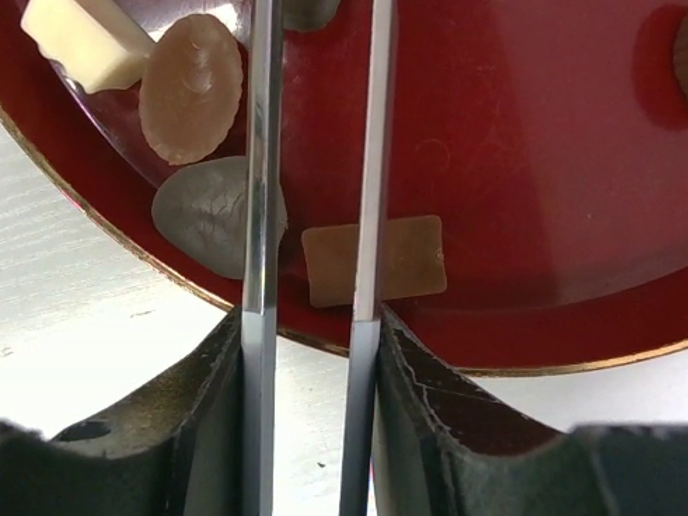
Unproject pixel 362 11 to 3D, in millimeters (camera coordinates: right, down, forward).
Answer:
(5, -66, 162)

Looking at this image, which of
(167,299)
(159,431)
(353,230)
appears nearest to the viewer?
(159,431)

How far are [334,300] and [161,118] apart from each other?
0.064 m

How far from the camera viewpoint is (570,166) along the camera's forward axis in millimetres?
172

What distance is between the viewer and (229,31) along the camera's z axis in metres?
0.147

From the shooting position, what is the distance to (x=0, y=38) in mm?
146

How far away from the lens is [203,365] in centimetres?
10.1

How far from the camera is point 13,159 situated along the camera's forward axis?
0.550 feet

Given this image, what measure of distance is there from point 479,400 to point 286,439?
114mm

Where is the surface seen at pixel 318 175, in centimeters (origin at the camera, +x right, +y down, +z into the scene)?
(-0.7, -2.3, 16.8)

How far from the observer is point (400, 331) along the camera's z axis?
121 mm

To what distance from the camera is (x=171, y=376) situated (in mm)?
97

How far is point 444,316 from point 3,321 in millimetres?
131

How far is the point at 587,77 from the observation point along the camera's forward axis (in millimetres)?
168

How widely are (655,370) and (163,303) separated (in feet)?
0.494

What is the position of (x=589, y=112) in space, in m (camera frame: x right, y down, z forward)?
(0.068, -0.040, 0.170)

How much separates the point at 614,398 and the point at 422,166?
94 mm

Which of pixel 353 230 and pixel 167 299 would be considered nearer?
pixel 353 230

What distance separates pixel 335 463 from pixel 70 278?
9.8 cm

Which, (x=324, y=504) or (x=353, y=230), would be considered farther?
(x=324, y=504)

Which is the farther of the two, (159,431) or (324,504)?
(324,504)

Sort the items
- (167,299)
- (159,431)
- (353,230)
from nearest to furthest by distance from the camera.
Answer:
1. (159,431)
2. (353,230)
3. (167,299)

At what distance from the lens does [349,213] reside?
0.559 feet
